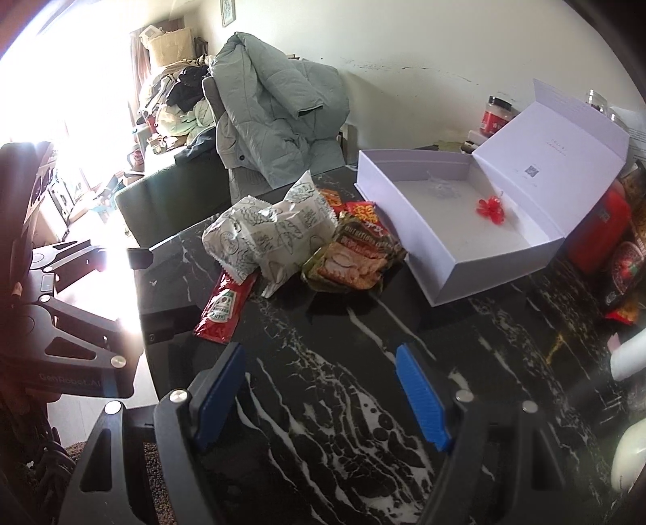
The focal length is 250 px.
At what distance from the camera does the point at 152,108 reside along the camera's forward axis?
54.92 inches

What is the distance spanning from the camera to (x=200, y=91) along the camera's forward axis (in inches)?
55.60

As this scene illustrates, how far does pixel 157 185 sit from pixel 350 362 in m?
1.002

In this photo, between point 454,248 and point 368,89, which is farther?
point 368,89

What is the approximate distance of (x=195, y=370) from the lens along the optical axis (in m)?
0.181

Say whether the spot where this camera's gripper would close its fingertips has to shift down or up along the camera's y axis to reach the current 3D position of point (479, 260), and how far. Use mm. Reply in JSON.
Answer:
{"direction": "up", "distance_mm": 52}

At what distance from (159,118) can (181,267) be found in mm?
2068

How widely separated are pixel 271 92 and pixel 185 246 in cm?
67.0

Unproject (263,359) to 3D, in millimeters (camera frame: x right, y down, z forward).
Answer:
(-46, 65, 190)

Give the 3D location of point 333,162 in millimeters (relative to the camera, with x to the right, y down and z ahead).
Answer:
(46, -435, 854)

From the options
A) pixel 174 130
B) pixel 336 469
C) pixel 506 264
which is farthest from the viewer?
pixel 174 130

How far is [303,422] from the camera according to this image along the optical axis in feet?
0.518

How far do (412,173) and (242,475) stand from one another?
427 millimetres

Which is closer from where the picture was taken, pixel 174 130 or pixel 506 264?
pixel 506 264

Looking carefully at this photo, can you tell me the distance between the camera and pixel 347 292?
230 mm

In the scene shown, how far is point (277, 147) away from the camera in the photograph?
67.8 cm

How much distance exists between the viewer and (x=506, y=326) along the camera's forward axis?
0.198 metres

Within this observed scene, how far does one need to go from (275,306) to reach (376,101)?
827 mm

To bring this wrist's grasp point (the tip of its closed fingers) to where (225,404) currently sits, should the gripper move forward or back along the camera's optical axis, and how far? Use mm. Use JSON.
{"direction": "back", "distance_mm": 42}

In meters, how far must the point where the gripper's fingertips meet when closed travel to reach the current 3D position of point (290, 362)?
0.070

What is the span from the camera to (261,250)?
207 mm

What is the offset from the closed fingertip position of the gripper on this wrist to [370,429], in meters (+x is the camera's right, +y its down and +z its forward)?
(0.035, 0.071, 0.023)

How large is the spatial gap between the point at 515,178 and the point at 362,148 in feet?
2.362

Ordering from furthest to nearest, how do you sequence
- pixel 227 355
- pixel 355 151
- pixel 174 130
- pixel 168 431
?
1. pixel 174 130
2. pixel 355 151
3. pixel 227 355
4. pixel 168 431

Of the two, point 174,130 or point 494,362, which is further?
point 174,130

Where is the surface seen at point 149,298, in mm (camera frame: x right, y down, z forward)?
(-191, 21, 230)

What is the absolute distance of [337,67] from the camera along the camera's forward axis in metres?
0.709
